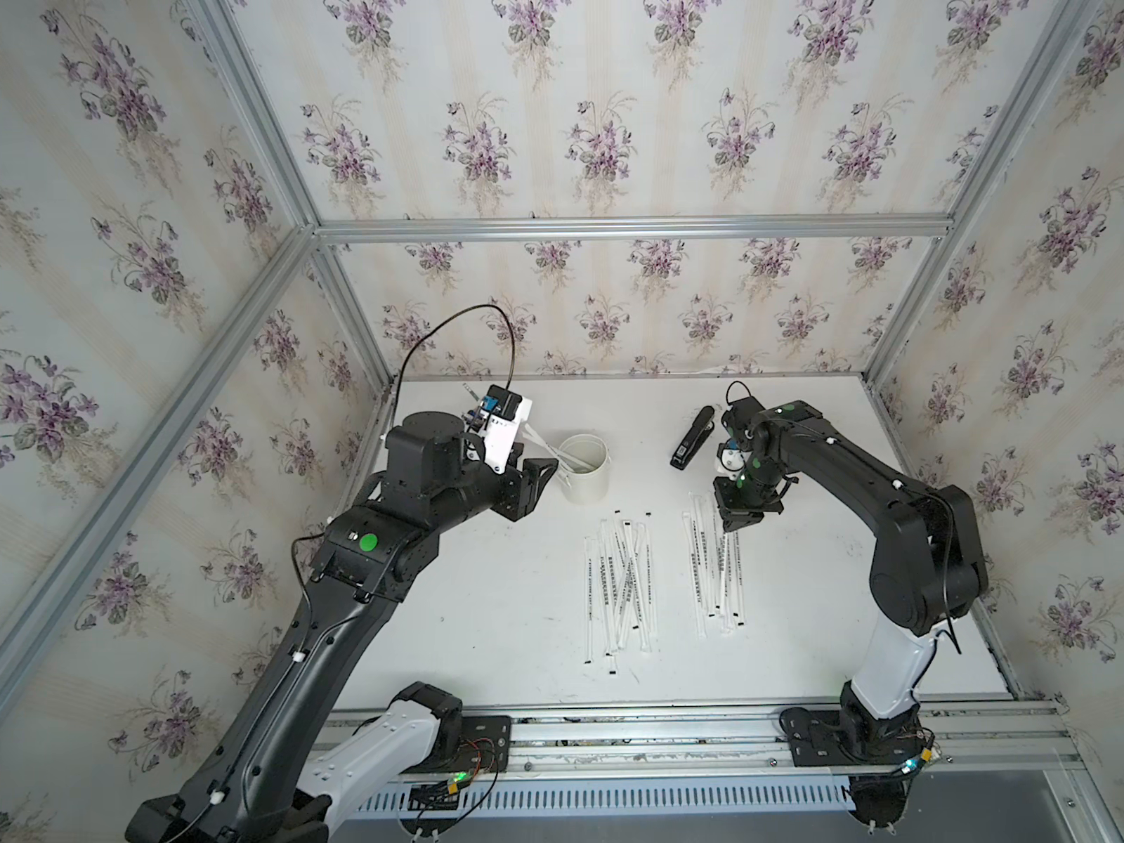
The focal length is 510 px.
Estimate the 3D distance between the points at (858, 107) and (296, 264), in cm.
97.7
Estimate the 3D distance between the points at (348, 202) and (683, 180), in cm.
61.4
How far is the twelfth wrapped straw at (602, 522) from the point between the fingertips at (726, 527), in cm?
23.9
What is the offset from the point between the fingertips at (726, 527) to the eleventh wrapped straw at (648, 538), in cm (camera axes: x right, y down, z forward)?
-12.8, 3.5, 7.4
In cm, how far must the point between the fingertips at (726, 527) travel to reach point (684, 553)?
10.5
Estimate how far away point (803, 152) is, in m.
0.899
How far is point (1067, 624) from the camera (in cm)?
76.9
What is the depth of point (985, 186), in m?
0.895
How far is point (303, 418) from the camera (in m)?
0.965
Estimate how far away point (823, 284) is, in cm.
110.2
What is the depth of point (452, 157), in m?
0.895
